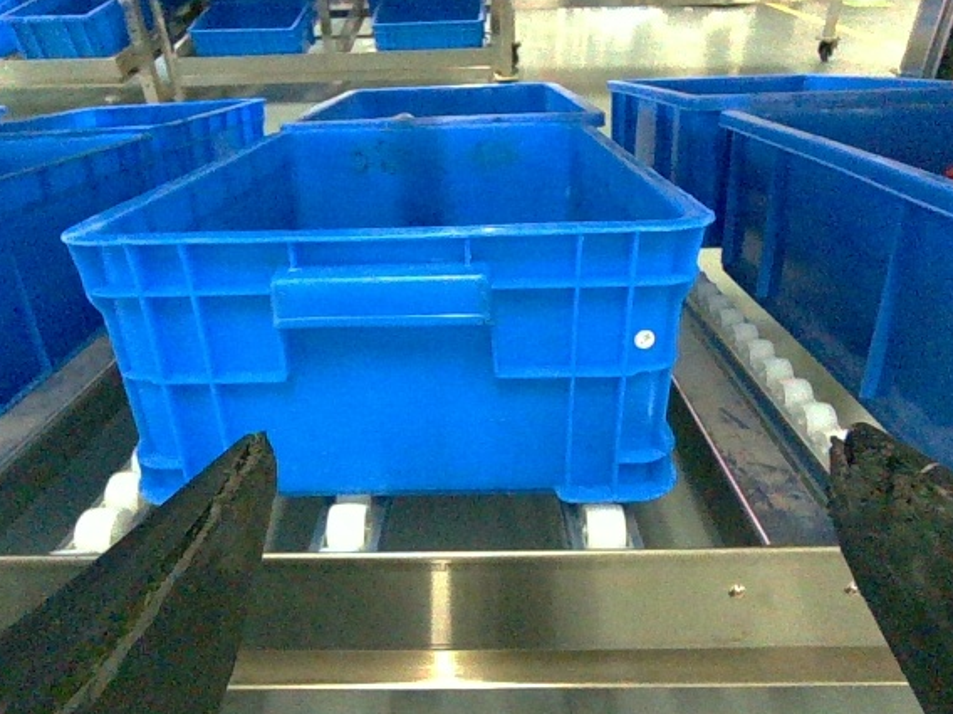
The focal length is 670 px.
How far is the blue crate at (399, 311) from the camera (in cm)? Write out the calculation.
Physical size ≈ 29.0 cm
Edges: (103, 311), (678, 311)
Size in the image = 678 − 103 = 575 px
Distance = focal length × physical size ÷ size in the image = 670 × 29.0 ÷ 575 = 33.8 cm
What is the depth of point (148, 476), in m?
0.377
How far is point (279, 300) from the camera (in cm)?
31.3
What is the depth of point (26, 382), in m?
0.518
